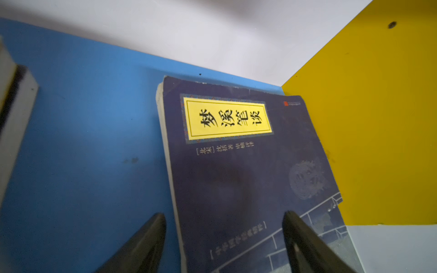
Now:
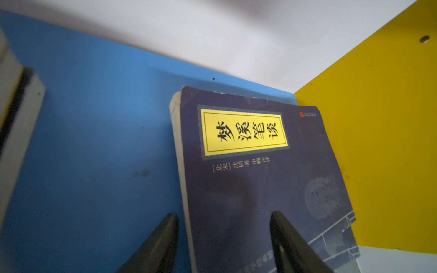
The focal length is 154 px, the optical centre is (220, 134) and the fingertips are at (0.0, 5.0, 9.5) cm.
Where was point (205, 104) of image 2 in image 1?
[188, 93]
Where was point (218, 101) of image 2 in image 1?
[200, 90]
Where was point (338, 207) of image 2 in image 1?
[324, 189]
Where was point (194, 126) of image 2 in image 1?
[177, 112]
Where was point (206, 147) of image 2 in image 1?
[190, 132]
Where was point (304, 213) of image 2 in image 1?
[289, 193]
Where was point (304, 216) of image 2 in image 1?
[289, 196]
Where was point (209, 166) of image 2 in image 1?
[193, 149]
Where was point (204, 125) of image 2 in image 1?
[187, 112]
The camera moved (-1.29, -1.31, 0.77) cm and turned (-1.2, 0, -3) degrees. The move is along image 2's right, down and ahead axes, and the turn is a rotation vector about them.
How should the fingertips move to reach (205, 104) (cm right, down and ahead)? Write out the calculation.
Match in image 1: (188, 93)
Lens distortion: small
Corrected for the turn = (188, 93) rotated by (1.2, 0, 3) degrees = (190, 88)
Disparity in y = 88 - 104 = -16 px
Pixels from centre = 88 - 134 = -46 px
Depth = (focal length * move down - pixels from centre * move ahead) / disparity = (154 * (-1.31) - (-46) * 0.77) / (-16) = (-201.74 - (-35.42)) / (-16) = -166.32 / (-16) = 10.4 cm
Right of the camera = (x - centre x) * depth / focal length = (205 - 220) * 10.4 / 154 = -1.0 cm
Down from the camera = (y - centre y) * depth / focal length = (104 - 134) * 10.4 / 154 = -2.0 cm
Offset = (right, down, depth) - fingertips = (-1.0, -2.0, 10.4) - (0.0, 5.0, 9.5) = (-1.0, -7.0, 0.9) cm
Between the fingers? no
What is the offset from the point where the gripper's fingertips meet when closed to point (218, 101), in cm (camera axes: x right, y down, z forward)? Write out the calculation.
Match in image 1: (200, 90)
Lens distortion: small
Corrected for the turn = (200, 90) rotated by (1.2, 0, 3) degrees = (202, 85)
Disparity in x = 202 - 218 = -16 px
Pixels from centre = 202 - 220 = -18 px
Depth = (focal length * move right - pixels from centre * move ahead) / disparity = (154 * (-1.29) - (-18) * 0.77) / (-16) = (-198.66 - (-13.86)) / (-16) = -184.8 / (-16) = 11.6 cm
Right of the camera ~ -0.2 cm
Down from the camera ~ -2.3 cm
Offset = (right, down, depth) - fingertips = (-0.2, -2.3, 11.6) - (0.0, 5.0, 9.5) = (-0.2, -7.3, 2.1) cm
Between the fingers? no
